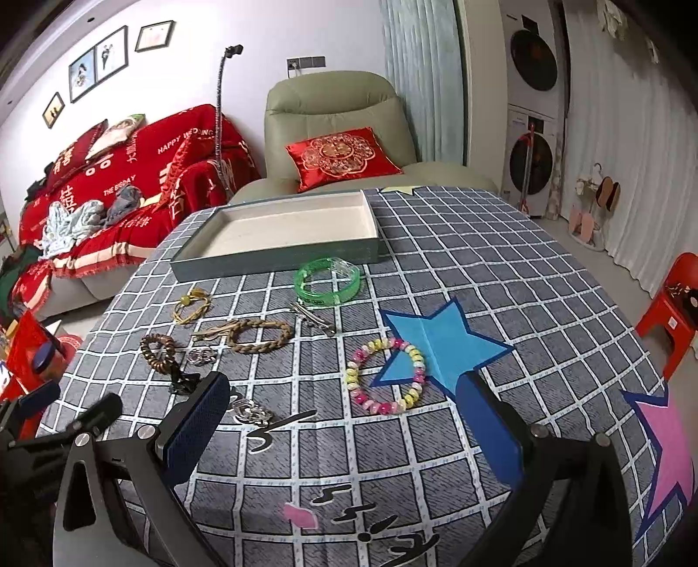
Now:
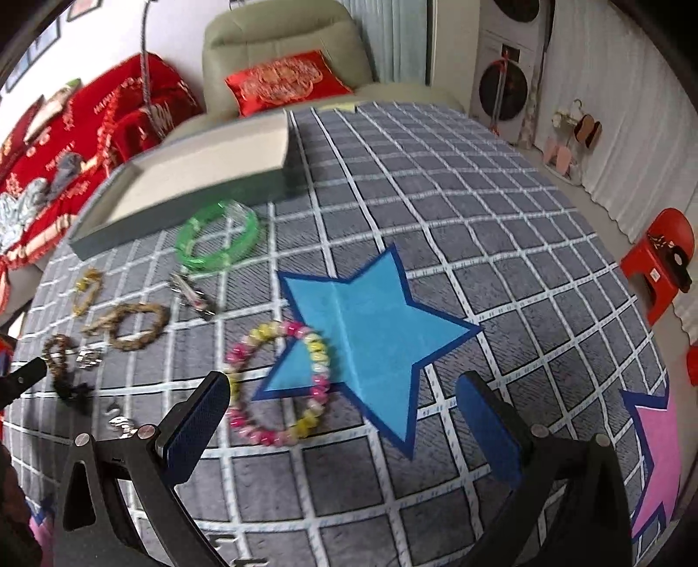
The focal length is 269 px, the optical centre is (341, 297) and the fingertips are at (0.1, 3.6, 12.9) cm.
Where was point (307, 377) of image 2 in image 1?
[409, 372]
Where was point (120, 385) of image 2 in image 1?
[241, 378]
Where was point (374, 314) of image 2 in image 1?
[447, 337]
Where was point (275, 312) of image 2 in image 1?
[382, 334]
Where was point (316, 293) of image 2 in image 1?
[408, 324]
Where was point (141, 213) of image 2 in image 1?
[247, 254]
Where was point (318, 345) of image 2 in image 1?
[417, 352]
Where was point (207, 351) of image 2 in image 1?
[330, 356]
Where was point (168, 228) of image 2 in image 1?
[277, 271]
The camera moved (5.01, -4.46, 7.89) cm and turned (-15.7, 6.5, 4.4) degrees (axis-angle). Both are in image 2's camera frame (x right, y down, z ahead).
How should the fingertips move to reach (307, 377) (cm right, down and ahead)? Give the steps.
Match in image 1: (409, 372)
Lens distortion: small
Without the rotation = (409, 372) rotated by (15.7, -6.5, -4.4) degrees = (378, 292)
Parallax in y = 292 − 377 = -85 px
Pixels from centre = 292 − 297 = -5 px
Depth = (focal length × move down − pixels from centre × move ahead) / parallax = (269 × (-4.46) − (-5) × 7.89) / (-85) = (-1199.74 − (-39.45)) / (-85) = -1160.29 / (-85) = 13.7 cm
Right of the camera ≈ -1.8 cm
Down from the camera ≈ 4.2 cm
From the fingertips = (right, down, depth) − fingertips = (-1.8, 4.2, 13.7) − (0.1, 3.6, 12.9) = (-1.9, 0.6, 0.8) cm
Between the fingers? maybe
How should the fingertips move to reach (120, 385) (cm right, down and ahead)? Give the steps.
Match in image 1: (241, 378)
Lens distortion: too large to triangulate
Depth by eye ≈ 13.5 cm
Right of the camera ≈ -15.7 cm
Down from the camera ≈ 6.2 cm
From the fingertips = (right, down, depth) − fingertips = (-15.7, 6.2, 13.5) − (0.1, 3.6, 12.9) = (-15.8, 2.6, 0.6) cm
Between the fingers? no
